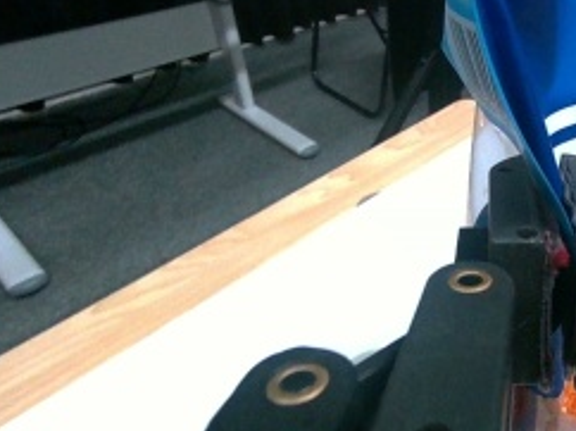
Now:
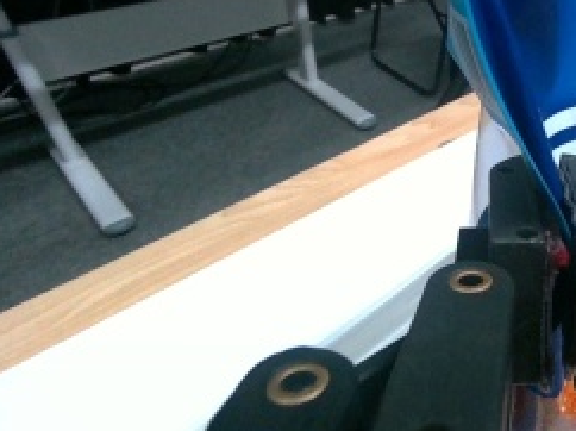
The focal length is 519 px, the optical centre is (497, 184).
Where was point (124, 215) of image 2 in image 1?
[35, 272]
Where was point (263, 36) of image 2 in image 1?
[194, 62]
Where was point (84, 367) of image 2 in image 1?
out of view
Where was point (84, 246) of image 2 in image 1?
out of view
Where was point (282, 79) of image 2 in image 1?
[216, 108]
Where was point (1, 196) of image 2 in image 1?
out of view
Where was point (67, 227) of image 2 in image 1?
out of view
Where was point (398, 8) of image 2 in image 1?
[340, 25]
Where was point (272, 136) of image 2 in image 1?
[206, 171]
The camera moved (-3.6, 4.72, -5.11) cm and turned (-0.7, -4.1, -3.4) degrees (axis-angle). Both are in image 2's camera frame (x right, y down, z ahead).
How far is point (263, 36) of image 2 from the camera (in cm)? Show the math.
Same point in image 1: (194, 62)
Lens distortion: small
Corrected for the turn = (194, 62) rotated by (0.7, 4.1, 3.4) degrees = (249, 44)
Shift in x = 249 − 263 = -14 px
Pixels from centre = 249 − 497 = -248 px
Depth = (focal length × move right − pixels from centre × move ahead) ÷ shift = (519 × (-3.6) − (-248) × (-5.11)) ÷ (-14) = (-1868.4 − 1267.28) ÷ (-14) = -3135.68 ÷ (-14) = 224.0 cm
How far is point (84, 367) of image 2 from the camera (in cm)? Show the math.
Same point in image 1: out of view, so can't triangulate
Depth ≈ 32.3 cm
